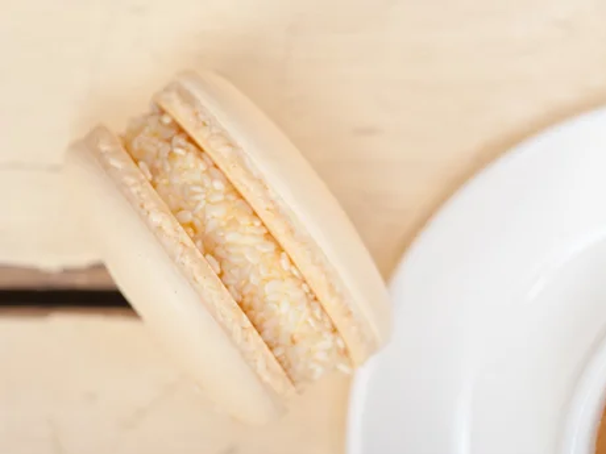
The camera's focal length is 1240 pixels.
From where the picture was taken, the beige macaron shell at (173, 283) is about 0.168 m away.
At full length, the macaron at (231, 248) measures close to 0.045 m.
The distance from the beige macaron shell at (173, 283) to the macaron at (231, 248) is 0.012 m.
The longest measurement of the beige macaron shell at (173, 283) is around 0.046 m.
